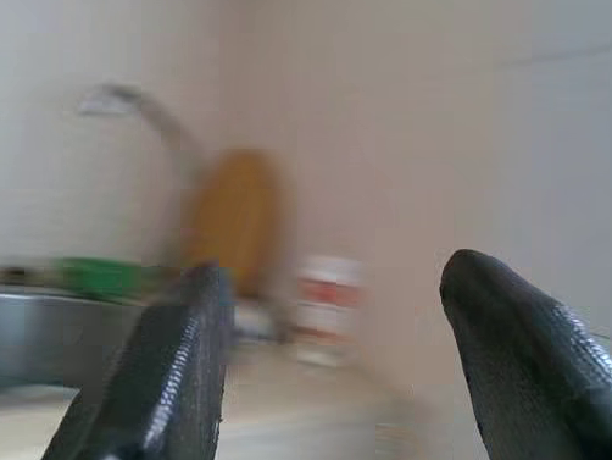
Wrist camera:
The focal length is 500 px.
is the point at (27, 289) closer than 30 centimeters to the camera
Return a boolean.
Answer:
false
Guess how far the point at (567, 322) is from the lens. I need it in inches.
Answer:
From the viewpoint of this photo, the point at (567, 322) is 2.7 inches away.
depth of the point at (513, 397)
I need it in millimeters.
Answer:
Seen from the camera, the point at (513, 397) lies at a depth of 71 millimeters.
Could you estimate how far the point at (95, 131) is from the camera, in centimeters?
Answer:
Seen from the camera, the point at (95, 131) lies at a depth of 85.2 centimeters.
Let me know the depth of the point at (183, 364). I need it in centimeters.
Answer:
The z-distance from the camera to the point at (183, 364) is 6.3 centimeters.
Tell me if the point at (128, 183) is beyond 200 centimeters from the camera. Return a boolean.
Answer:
false
